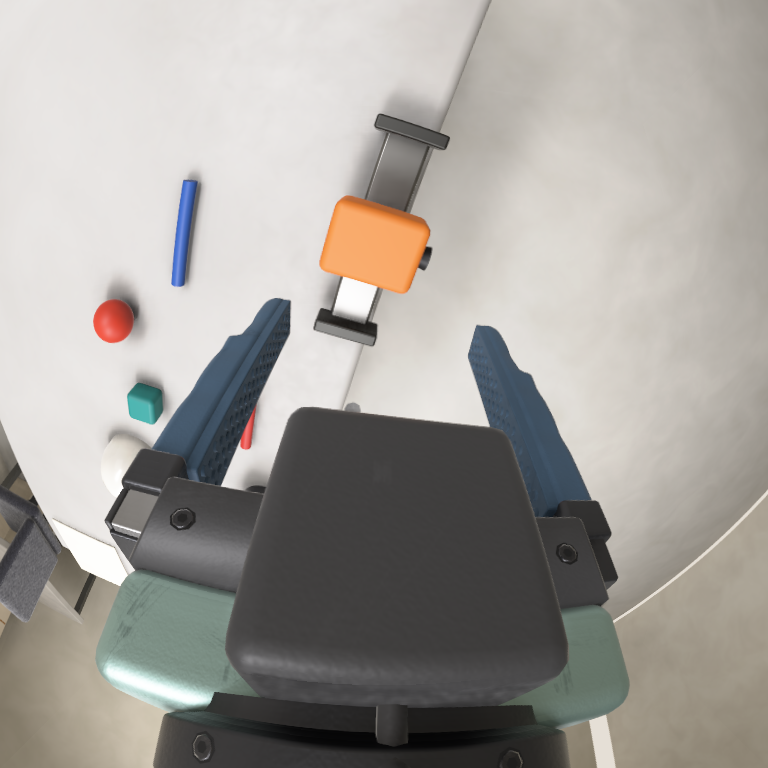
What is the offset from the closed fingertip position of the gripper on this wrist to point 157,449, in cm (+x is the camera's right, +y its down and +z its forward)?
(-5.3, 4.0, -8.8)

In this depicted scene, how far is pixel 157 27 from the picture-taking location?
24.1 cm

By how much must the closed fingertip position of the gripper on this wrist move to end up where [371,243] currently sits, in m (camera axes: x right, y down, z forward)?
(-0.010, -0.094, 0.141)

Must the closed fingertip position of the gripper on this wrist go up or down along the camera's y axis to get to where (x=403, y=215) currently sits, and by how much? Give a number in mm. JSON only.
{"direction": "up", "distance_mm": 121}

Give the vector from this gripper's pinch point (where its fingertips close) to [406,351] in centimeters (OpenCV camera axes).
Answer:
(8.1, -9.2, 120.3)

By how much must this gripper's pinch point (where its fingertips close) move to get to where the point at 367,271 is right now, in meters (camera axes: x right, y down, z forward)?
(-0.014, -0.073, 0.156)

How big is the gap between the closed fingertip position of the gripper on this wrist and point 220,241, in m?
0.332

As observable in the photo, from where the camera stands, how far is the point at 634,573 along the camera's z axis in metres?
2.509

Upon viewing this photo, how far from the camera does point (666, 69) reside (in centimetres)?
72.0

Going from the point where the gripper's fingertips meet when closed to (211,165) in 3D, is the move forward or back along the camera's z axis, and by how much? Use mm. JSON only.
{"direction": "forward", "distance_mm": 181}

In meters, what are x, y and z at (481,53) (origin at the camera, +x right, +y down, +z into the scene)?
(0.284, -0.961, 0.797)

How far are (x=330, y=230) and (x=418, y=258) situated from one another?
79 mm

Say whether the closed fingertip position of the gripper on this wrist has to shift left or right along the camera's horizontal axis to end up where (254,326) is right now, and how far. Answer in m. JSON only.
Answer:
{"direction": "left", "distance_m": 0.047}

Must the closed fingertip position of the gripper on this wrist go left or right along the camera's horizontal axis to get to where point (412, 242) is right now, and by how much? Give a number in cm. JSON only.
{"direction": "right", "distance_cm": 2.5}

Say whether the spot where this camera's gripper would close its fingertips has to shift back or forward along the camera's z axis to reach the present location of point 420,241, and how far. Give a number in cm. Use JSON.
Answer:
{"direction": "forward", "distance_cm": 14.0}

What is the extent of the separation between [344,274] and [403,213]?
3.03 inches

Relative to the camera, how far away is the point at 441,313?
1.284 metres

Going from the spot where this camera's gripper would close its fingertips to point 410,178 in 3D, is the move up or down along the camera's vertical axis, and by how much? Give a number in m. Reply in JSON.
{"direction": "up", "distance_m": 0.176}

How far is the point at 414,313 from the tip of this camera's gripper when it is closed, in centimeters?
114.5

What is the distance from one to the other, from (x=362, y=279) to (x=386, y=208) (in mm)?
68
